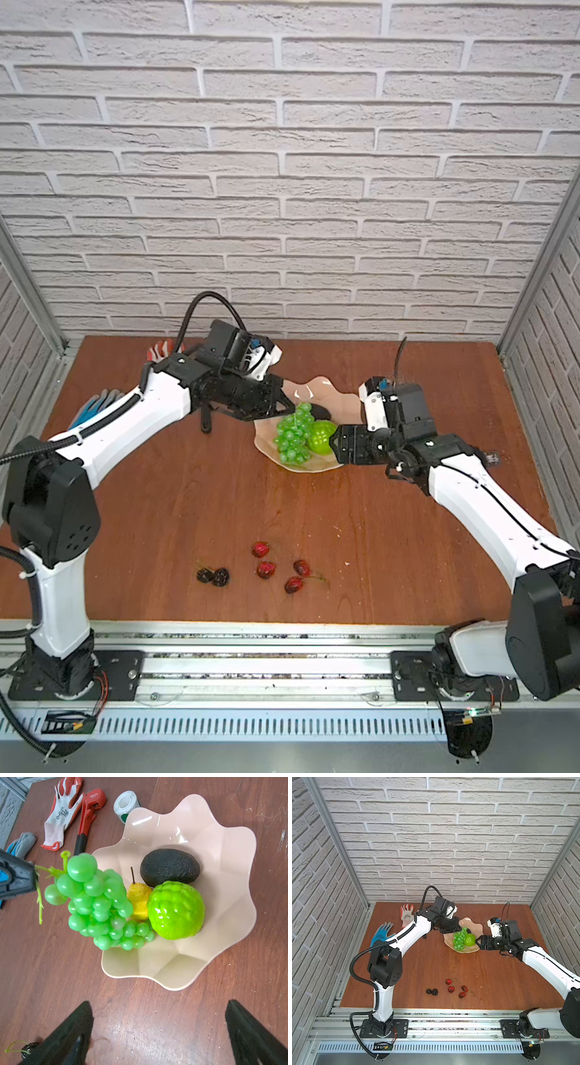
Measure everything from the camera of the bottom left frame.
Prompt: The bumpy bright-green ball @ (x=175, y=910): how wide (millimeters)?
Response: 71

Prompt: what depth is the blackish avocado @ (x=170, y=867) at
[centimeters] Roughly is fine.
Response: 22

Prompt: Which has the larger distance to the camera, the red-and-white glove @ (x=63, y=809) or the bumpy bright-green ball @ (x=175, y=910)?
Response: red-and-white glove

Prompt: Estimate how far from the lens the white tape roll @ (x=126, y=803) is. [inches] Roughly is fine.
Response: 13

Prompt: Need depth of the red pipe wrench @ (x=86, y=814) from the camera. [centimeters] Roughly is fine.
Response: 38

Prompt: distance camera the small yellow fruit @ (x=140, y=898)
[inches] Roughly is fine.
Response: 9

